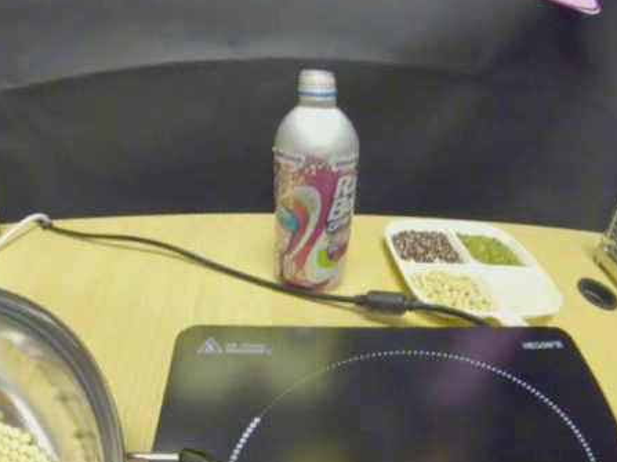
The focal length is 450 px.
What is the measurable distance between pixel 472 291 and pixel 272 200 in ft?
1.097

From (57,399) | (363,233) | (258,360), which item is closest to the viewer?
(57,399)

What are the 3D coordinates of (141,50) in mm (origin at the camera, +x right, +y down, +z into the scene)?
(-186, -271, 498)

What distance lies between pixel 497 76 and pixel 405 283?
0.404 meters

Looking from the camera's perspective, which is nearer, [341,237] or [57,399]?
[57,399]

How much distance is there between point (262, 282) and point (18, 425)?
244mm

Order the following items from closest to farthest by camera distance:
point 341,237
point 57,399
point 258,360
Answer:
1. point 57,399
2. point 258,360
3. point 341,237

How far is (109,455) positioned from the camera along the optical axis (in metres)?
0.116

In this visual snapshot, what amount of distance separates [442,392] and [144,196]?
19.54 inches

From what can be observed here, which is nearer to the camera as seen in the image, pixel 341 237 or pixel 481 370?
pixel 481 370

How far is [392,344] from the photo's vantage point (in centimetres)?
25.8

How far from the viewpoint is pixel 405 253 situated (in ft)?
1.411

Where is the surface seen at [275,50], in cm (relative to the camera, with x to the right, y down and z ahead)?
(-2.3, -26.4, 52.9)

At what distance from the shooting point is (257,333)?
25.9cm

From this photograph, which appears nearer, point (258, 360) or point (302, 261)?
point (258, 360)

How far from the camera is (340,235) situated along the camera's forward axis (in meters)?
0.360

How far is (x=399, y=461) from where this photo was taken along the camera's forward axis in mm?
182

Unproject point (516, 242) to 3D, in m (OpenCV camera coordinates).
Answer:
(0.239, 0.001, 0.463)

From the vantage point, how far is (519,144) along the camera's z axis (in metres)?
0.613

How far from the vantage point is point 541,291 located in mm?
383

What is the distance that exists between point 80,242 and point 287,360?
1.032 feet

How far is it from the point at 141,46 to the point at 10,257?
0.340m

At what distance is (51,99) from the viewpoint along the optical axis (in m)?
0.493
